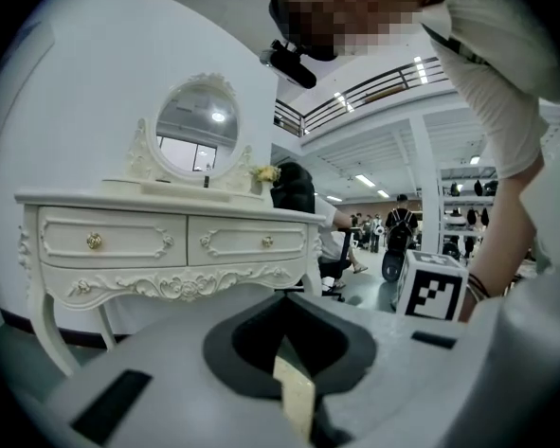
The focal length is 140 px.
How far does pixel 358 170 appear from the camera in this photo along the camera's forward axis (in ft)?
13.126

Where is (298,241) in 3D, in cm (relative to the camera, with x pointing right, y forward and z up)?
(6.2, 48.5, -6.2)

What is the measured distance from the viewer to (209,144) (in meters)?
0.701

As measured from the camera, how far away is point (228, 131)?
75.6 cm

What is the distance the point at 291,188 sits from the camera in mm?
890

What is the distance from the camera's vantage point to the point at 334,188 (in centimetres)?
522.8

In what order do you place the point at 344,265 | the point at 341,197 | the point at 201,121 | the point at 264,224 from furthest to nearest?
the point at 341,197 → the point at 344,265 → the point at 201,121 → the point at 264,224

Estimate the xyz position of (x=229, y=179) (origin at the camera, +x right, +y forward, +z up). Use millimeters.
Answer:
(-274, 740, 242)

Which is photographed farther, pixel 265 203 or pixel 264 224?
pixel 265 203

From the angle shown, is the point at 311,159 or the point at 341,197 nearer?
the point at 311,159

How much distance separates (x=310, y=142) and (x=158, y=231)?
11.575 ft

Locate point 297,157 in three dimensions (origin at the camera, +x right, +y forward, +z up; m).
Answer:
(0.421, 3.403, 1.686)

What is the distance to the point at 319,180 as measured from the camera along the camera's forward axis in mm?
4819

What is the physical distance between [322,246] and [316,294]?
0.473m

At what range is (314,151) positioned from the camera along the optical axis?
9.859ft

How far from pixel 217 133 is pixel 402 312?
1.004 meters

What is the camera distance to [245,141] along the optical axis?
2.597ft

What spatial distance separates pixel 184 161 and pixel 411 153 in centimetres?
434.8

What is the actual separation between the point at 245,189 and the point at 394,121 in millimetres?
2563

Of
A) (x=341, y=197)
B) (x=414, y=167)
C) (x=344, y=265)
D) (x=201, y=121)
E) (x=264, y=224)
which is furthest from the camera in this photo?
(x=341, y=197)

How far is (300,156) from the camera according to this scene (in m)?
3.318

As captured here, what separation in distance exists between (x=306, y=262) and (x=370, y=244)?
5545 mm

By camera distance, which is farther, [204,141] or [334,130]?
[334,130]
